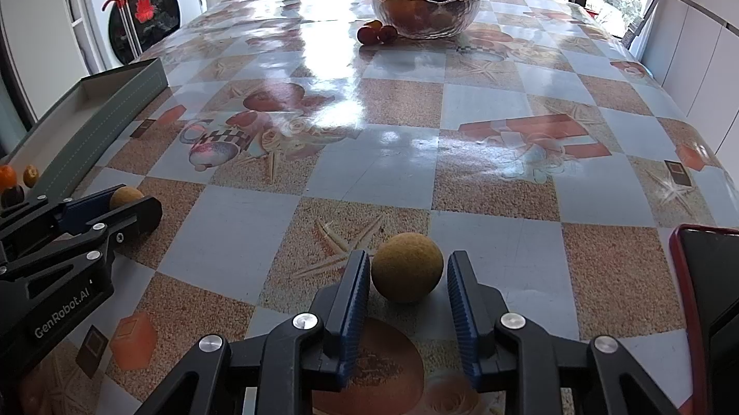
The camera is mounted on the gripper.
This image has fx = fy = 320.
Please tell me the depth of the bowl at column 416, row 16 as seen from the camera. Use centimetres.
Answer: 29.1 cm
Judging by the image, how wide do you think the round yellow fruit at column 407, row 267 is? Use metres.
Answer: 0.027 m
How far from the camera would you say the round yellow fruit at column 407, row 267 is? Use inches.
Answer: 4.2 in
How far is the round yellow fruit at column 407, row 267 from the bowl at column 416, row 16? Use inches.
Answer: 10.6 in
